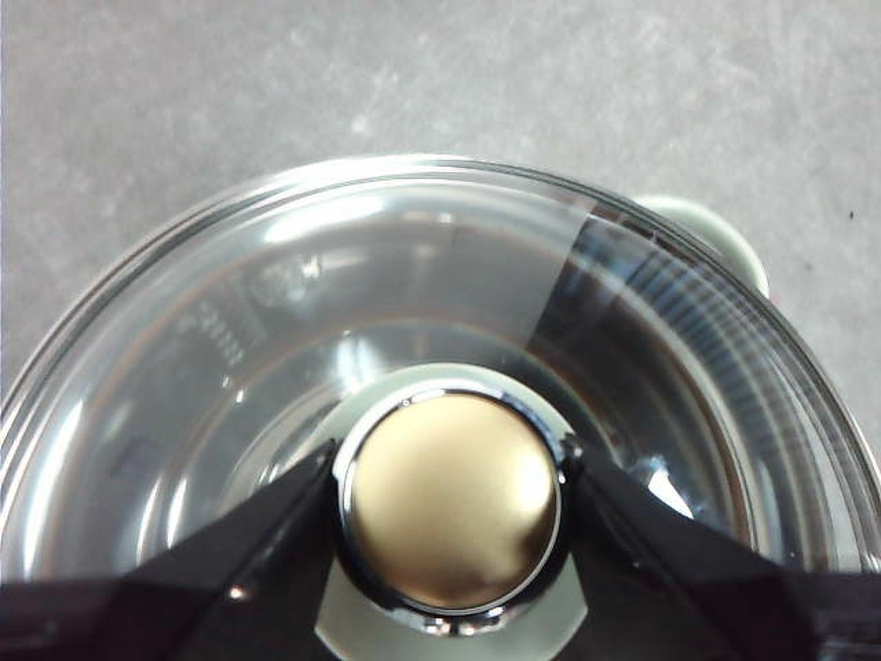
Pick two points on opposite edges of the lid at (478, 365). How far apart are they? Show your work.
Physical size ≈ 19.9 cm
Endpoints: (25, 372), (812, 360)
Apparent size = √((812 - 25)² + (372 - 360)²) = 787 px
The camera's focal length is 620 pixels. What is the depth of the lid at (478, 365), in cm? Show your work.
Distance = focal length × physical size / apparent size = 620 × 19.9 / 787 = 15.7 cm
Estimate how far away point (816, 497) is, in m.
0.165
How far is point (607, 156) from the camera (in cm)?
40.2
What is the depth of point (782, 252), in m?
0.380
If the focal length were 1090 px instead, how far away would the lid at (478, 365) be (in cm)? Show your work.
Distance = focal length × physical size / apparent size = 1090 × 19.9 / 787 = 27.6 cm
